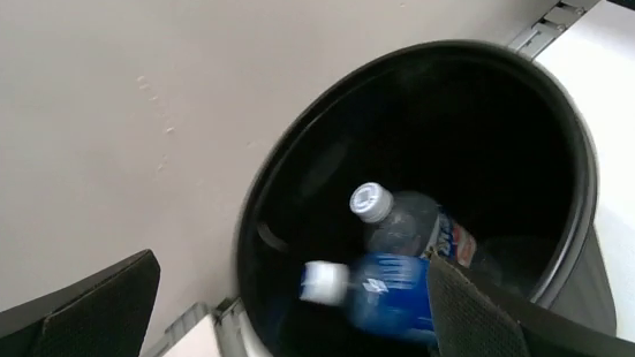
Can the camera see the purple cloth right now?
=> no
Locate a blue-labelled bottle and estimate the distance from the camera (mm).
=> (x=392, y=293), 315 millimetres
